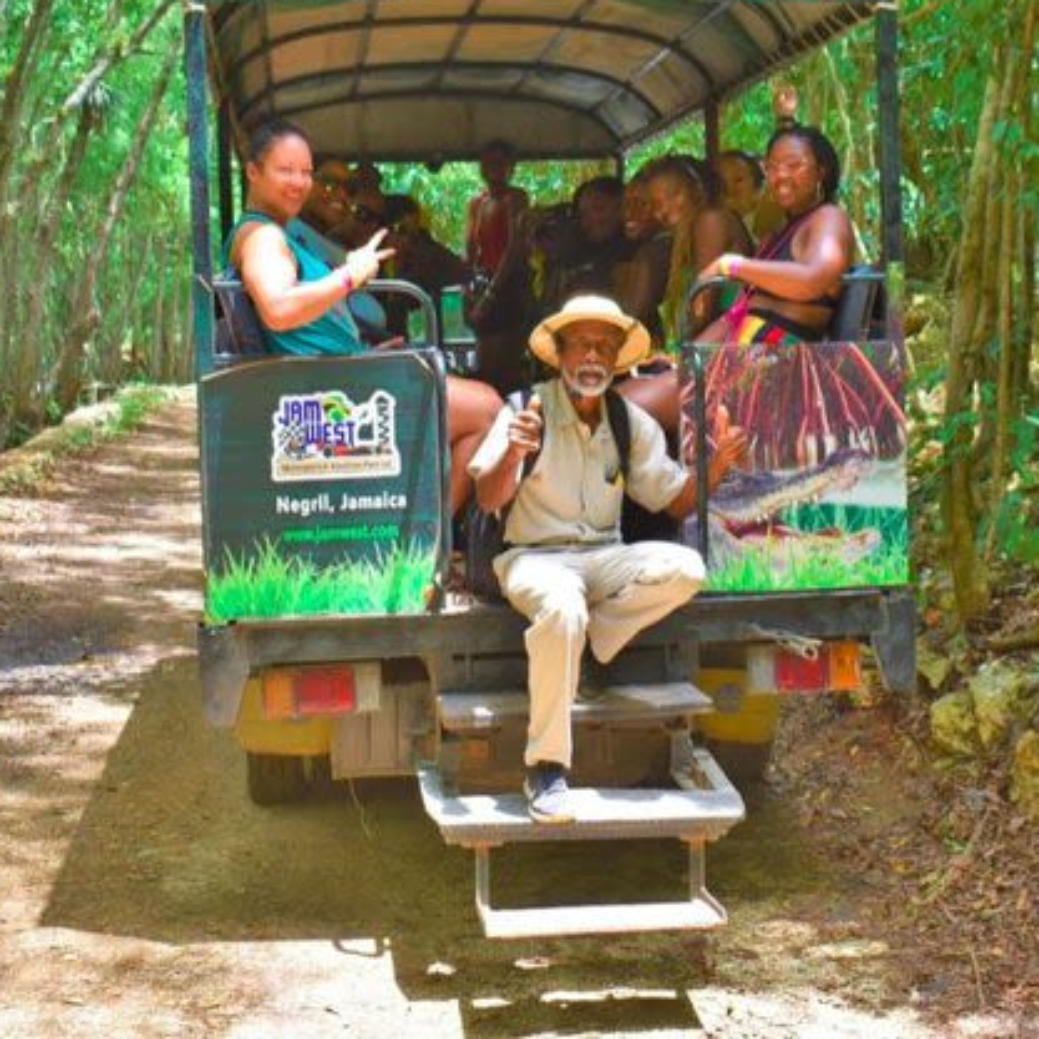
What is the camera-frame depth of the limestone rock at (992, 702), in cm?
618.4
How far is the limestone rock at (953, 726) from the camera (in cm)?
632.0
